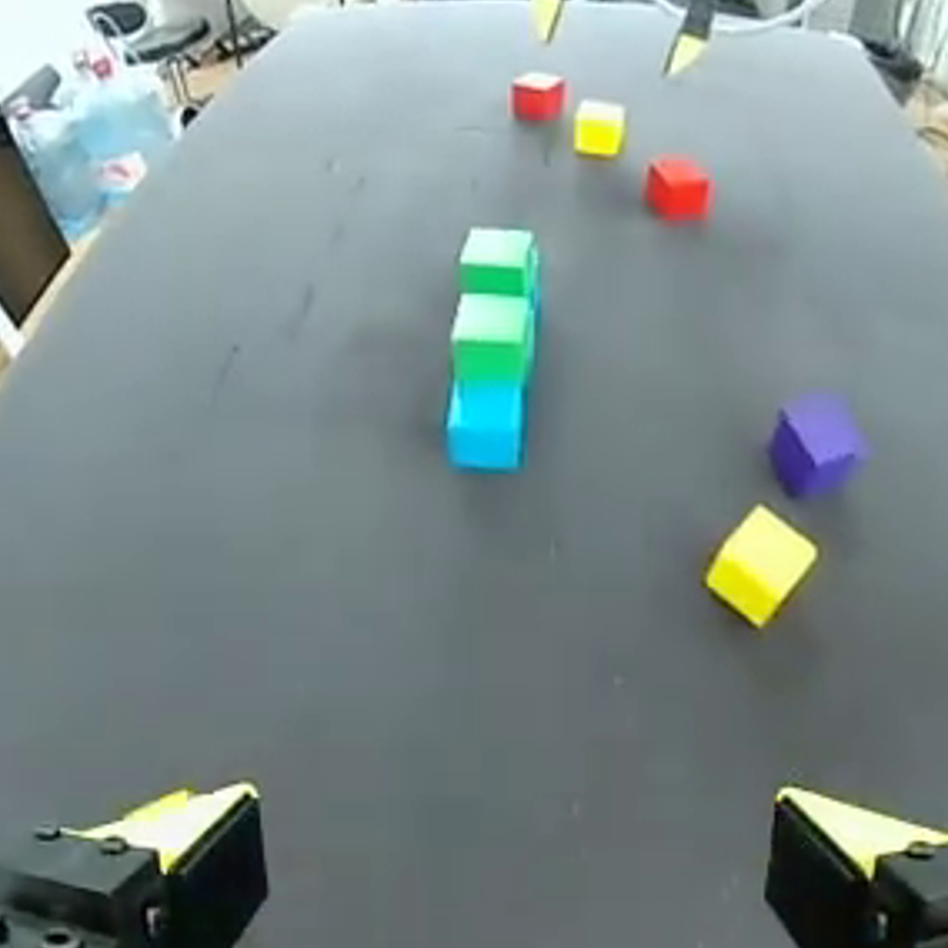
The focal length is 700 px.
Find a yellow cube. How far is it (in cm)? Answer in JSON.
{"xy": [766, 552], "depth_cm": 26.9}
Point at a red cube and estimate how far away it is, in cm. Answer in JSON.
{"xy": [675, 191], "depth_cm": 39.8}
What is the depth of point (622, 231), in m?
0.413
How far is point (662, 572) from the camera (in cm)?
30.0
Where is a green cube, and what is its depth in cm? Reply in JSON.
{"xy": [492, 328], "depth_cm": 28.8}
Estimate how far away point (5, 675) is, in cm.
28.1
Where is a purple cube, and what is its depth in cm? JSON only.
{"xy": [819, 445], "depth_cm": 29.3}
